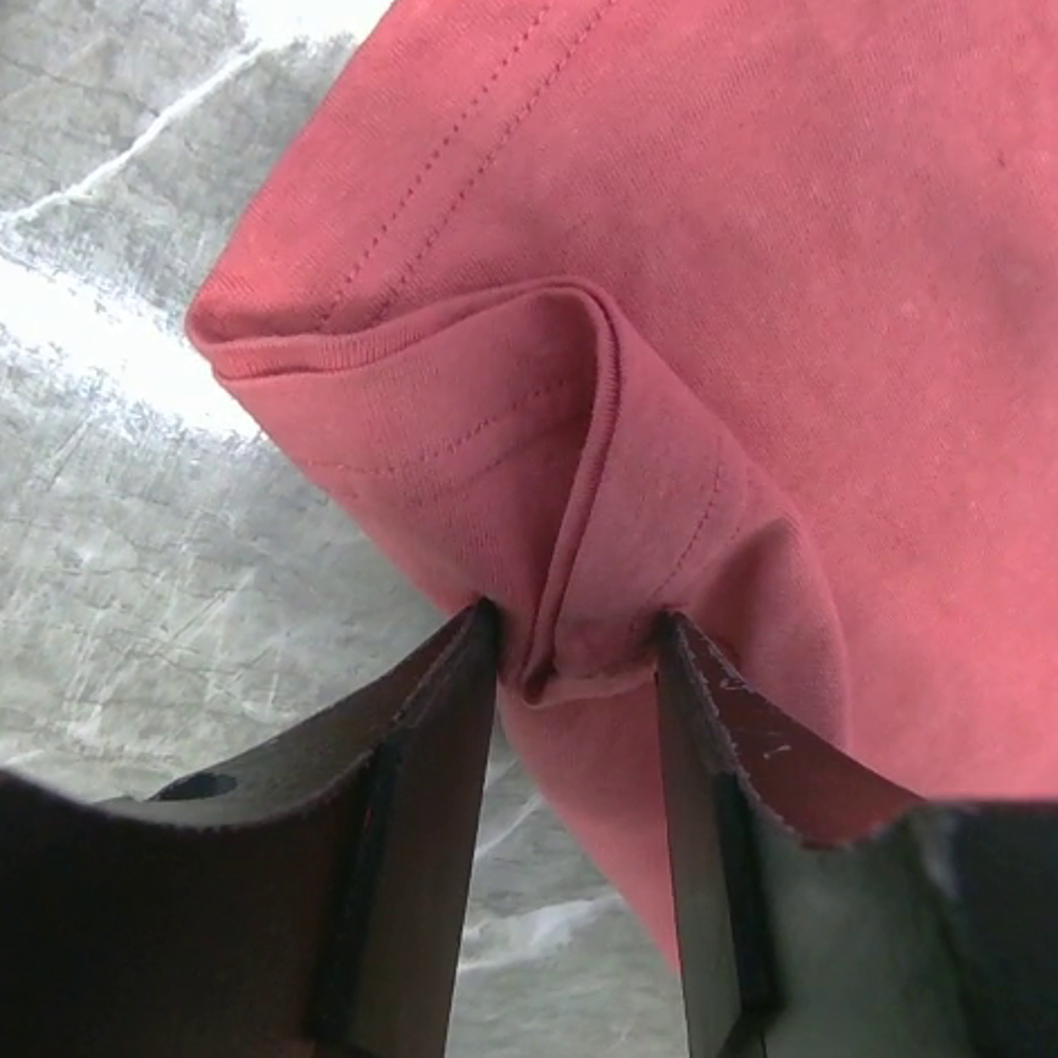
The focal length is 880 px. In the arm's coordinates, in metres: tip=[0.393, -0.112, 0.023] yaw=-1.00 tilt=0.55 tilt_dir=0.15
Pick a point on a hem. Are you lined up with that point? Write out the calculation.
Hem: pixel (580, 632)
Spot straight below the gripper: (572, 621)
Offset right in the image ≈ 0.002 m
Offset up in the image ≈ -0.002 m
Image right, in the arm's axes = (cos(yaw), sin(yaw)) = (cos(-1.00), sin(-1.00)) = (0.540, -0.841)
Image up, in the arm's axes = (-sin(yaw), cos(yaw)) = (0.841, 0.540)
Move = offset right · image right + offset up · image up = 0.002 · (0.540, -0.841) + (-0.002) · (0.841, 0.540) = (-0.001, -0.003) m
New position = tip + move = (0.393, -0.112) + (-0.001, -0.003) = (0.392, -0.115) m
Distance to move = √((-0.001)² + (-0.003)²) = 0.003 m
Lined up (within 0.02 m)? 0.003 < 0.02, so yes
